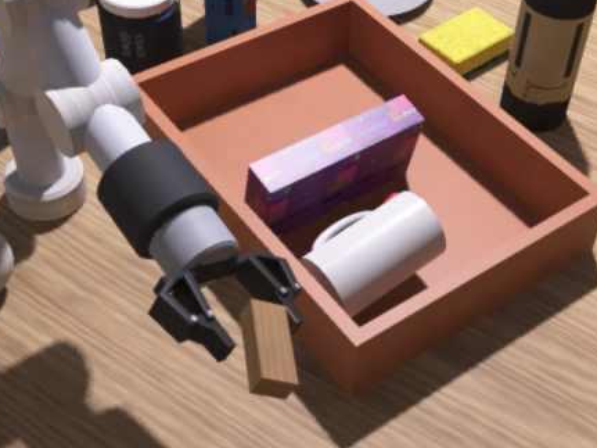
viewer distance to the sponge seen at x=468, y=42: 44.5 inches
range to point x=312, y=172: 35.2 inches
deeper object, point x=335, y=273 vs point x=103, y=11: Point x=103, y=11
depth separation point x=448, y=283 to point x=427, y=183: 7.3 inches
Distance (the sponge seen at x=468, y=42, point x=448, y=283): 16.1 inches
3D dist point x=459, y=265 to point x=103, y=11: 17.9 inches
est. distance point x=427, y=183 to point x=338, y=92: 6.7 inches
